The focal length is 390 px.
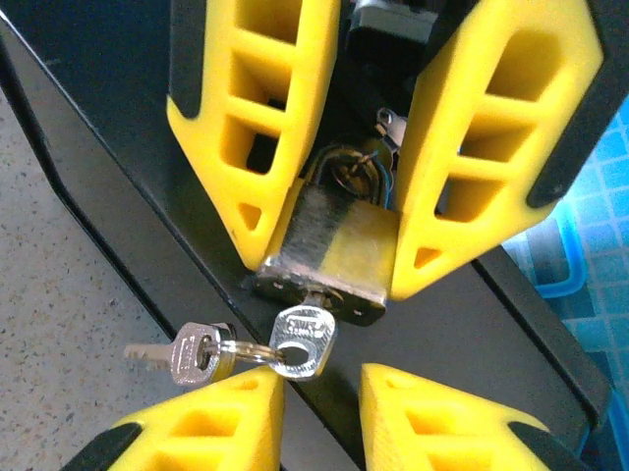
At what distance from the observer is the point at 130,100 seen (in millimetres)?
101

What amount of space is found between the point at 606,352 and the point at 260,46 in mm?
551

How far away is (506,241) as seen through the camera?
528 millimetres

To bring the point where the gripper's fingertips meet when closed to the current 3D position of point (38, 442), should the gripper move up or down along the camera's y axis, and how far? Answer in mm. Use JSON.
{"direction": "down", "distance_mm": 79}

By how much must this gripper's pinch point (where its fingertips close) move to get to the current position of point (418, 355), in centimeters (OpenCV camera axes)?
(2.9, -0.1, 1.9)

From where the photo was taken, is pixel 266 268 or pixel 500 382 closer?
pixel 266 268

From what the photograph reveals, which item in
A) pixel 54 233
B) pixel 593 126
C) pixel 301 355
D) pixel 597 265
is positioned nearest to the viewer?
pixel 593 126

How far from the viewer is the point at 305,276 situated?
0.268 feet

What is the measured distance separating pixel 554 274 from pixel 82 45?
21.52 inches

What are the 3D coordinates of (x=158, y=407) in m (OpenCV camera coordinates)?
(-0.028, 0.030, 0.069)

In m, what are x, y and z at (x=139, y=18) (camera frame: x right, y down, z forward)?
(-0.050, -0.063, 0.108)

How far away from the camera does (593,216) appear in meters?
0.48

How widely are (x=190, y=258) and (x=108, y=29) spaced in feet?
0.22

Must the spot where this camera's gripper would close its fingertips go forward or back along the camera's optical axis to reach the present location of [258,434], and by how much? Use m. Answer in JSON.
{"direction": "back", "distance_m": 0.032}

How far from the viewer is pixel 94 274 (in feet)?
0.85

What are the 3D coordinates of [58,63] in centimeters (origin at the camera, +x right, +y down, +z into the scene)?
(-6.6, -4.5, 9.7)

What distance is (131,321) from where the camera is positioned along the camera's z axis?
0.27 m

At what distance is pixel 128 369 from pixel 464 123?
0.27m

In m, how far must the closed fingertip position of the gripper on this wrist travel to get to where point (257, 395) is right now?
0.03

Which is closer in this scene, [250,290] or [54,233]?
[250,290]

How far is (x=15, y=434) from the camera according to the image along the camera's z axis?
0.20 meters

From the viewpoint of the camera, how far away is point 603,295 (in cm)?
46.1

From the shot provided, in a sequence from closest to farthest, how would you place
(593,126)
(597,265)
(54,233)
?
1. (593,126)
2. (54,233)
3. (597,265)

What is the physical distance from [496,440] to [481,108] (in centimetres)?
5.2

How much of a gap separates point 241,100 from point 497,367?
0.364 feet

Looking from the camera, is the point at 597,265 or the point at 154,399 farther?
the point at 597,265

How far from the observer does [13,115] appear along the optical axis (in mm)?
236
